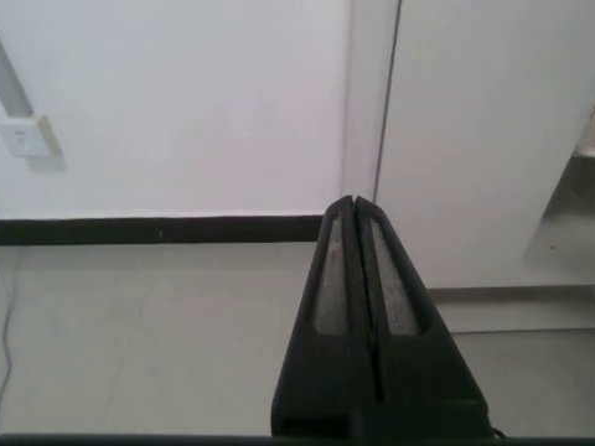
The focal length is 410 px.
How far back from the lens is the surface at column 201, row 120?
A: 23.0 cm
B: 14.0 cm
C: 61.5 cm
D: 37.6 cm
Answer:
C: 61.5 cm
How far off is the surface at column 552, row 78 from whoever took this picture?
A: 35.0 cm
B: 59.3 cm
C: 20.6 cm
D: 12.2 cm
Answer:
A: 35.0 cm
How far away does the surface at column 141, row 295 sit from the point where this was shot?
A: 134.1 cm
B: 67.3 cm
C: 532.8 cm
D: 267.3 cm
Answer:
B: 67.3 cm
